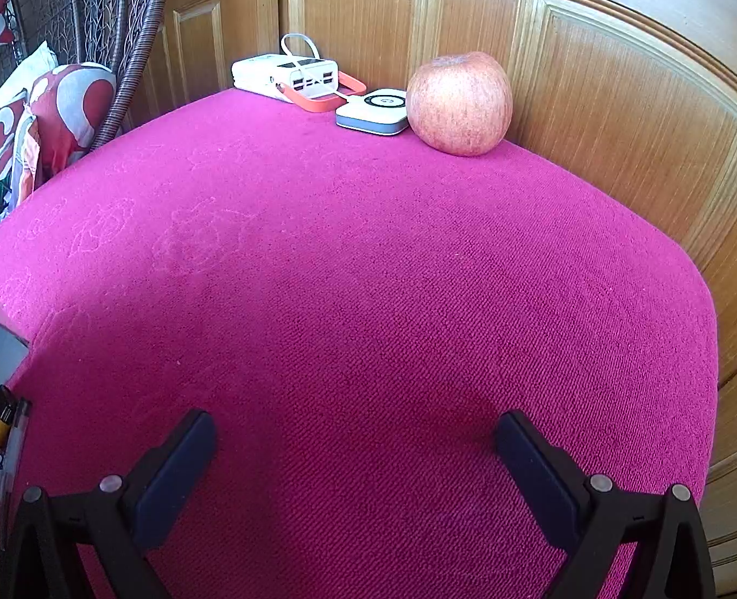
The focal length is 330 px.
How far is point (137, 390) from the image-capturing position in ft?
0.367

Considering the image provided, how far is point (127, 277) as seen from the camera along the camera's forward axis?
0.492 feet

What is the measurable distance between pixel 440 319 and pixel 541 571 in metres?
0.111

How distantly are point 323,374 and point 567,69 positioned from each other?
0.294 m

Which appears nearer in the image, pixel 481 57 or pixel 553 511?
pixel 553 511

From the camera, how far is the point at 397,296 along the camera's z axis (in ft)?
0.482

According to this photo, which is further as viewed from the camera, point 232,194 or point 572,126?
point 572,126

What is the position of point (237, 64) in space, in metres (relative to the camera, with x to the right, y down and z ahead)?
(-0.167, -0.313, 0.336)

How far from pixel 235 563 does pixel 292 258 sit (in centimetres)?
13.3

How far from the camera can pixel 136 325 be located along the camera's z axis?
13.1 cm

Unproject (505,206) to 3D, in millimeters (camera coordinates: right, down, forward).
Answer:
(87, -60, 195)

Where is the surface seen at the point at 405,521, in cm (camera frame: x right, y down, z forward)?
(1.3, 7.1, 9.0)

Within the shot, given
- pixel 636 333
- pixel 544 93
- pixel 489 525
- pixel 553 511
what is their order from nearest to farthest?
pixel 553 511, pixel 489 525, pixel 636 333, pixel 544 93

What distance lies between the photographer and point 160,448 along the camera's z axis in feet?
0.235

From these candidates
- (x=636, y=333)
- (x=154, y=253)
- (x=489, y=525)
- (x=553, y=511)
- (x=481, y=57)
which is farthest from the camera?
(x=481, y=57)

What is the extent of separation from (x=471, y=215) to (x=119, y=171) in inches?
11.77

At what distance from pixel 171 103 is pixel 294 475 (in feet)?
2.877

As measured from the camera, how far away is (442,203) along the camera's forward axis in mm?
192

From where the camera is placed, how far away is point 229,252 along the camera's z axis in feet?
0.529

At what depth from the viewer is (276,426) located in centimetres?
10.9

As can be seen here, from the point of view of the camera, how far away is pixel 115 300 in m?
0.140

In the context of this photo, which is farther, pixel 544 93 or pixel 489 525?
pixel 544 93

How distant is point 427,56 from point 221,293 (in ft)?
0.989
